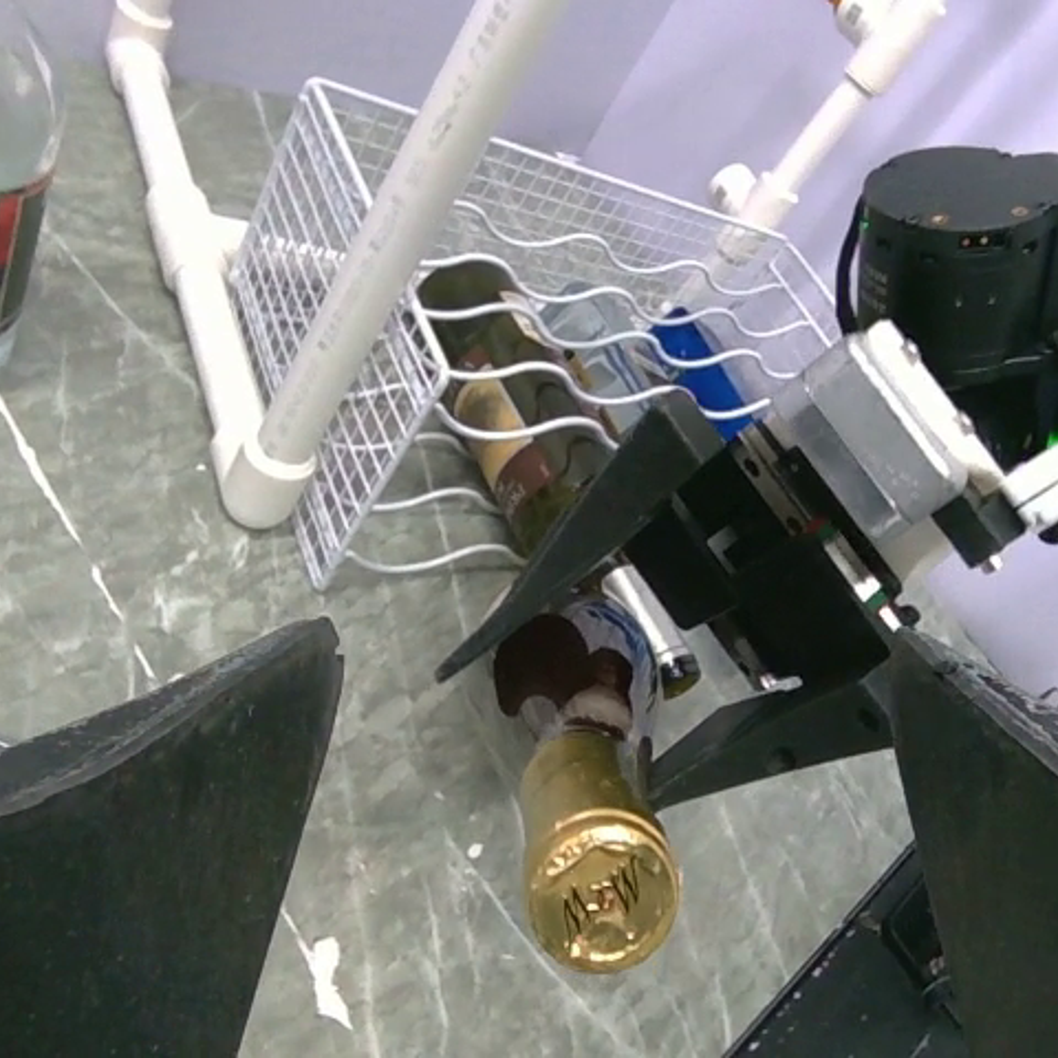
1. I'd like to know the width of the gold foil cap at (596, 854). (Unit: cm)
About 2.6 cm, judging by the image.
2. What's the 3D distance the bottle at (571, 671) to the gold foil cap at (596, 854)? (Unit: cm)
About 11.1 cm, straight-line.
